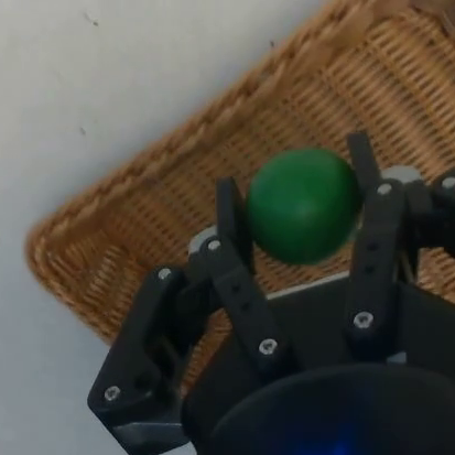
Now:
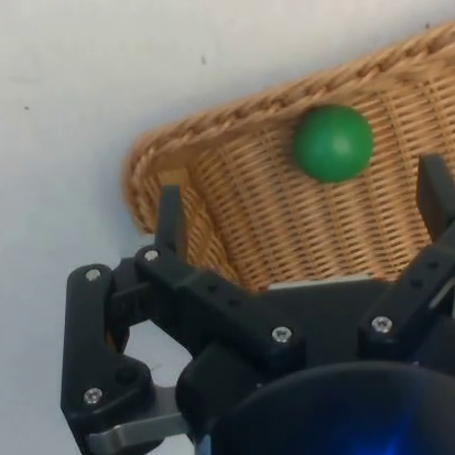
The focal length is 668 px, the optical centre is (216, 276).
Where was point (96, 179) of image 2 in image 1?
hidden
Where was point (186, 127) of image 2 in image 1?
[62, 212]
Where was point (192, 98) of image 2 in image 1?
[87, 166]
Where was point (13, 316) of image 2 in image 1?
[22, 372]
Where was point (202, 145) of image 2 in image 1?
[93, 216]
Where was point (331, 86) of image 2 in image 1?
[172, 147]
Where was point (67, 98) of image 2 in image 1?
out of view
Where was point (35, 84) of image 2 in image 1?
out of view
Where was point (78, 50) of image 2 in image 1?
out of view
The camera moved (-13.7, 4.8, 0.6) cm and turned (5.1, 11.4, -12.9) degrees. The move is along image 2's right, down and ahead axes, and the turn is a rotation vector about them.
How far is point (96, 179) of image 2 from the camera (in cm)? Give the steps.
Match in image 1: hidden, so can't triangulate
Depth by eye ≈ 43.8 cm
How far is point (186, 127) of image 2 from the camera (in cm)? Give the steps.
Match in image 1: (62, 212)
Lens distortion: small
With the camera's turn undone = (62, 212) rotated by (-5.1, -11.4, 12.9) degrees = (-71, 219)
Disparity in x = -71 - 186 = -257 px
Pixels from centre = -71 - 216 = -287 px
Depth = (focal length * move right - pixels from centre * move ahead) / disparity = (668 * (-13.7) - (-287) * 0.6) / (-257) = (-9151.6 - (-172.2)) / (-257) = -8979.4 / (-257) = 34.9 cm
